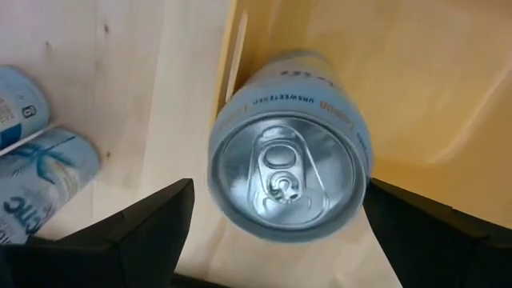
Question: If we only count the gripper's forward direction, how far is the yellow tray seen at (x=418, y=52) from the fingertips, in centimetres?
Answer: Roughly 9.8 cm.

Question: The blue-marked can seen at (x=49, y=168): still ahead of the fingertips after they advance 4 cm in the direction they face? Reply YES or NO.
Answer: YES.

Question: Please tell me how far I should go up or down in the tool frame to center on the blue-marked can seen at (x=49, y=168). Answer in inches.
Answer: Down by 1.0 in.

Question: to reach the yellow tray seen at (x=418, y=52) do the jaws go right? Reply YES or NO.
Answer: YES.

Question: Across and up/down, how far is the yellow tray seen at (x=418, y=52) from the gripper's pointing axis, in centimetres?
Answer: Right by 10.4 cm, up by 5.6 cm.

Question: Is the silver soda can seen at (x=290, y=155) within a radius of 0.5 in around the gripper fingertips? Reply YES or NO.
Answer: NO.

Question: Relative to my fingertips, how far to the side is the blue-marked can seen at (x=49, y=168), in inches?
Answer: Left by 6.5 in.

